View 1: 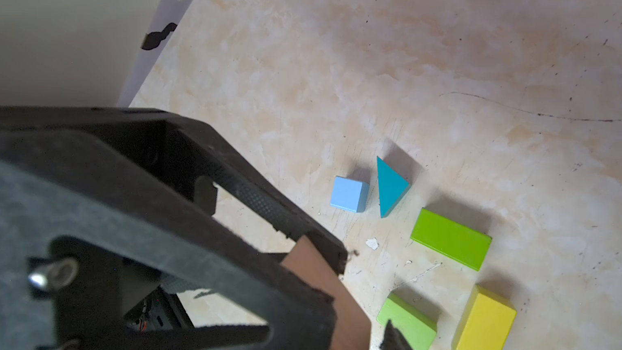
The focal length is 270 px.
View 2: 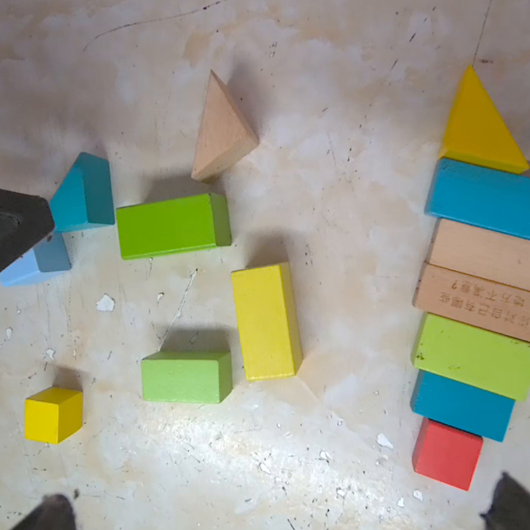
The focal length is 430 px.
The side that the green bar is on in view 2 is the left.
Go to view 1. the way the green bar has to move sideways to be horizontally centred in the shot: left.
